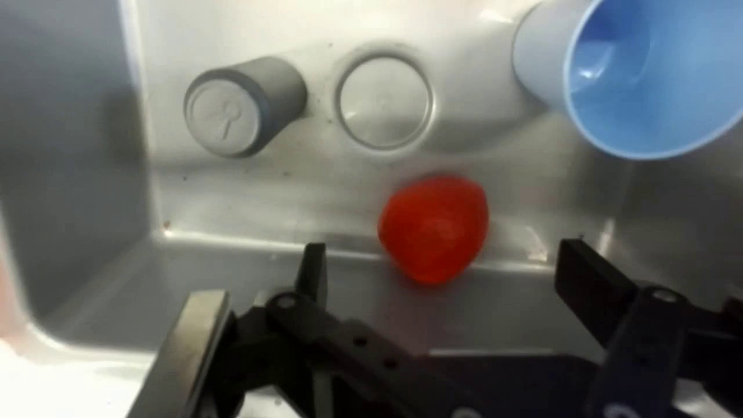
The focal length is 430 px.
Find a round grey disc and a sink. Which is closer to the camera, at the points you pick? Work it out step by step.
Round grey disc: at (383, 101), depth ≈ 18.2 cm
Sink: at (64, 145), depth ≈ 15.2 cm
Depths: 15.2 < 18.2
Closer: sink
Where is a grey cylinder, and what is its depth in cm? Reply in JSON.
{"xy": [249, 108], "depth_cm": 13.1}
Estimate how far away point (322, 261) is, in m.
0.14
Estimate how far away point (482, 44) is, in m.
0.17
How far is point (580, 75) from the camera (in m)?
0.16
